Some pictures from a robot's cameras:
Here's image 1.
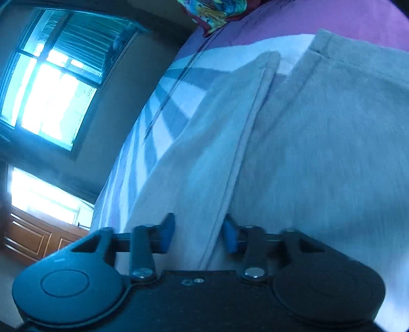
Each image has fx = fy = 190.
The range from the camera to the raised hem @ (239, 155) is 13 centimetres.
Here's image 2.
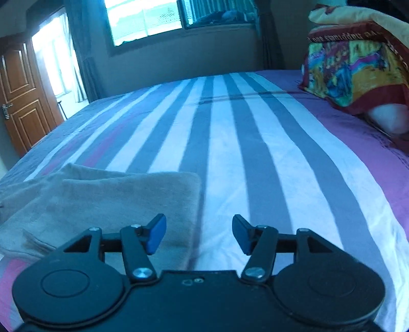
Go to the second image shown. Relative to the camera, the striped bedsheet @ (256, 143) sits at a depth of 31 centimetres.
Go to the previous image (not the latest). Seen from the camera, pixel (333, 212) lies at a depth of 7 centimetres.
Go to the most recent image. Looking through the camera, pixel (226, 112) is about 45 centimetres away.
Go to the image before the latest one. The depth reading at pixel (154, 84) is 153 centimetres.
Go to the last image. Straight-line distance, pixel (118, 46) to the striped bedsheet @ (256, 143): 192 centimetres.
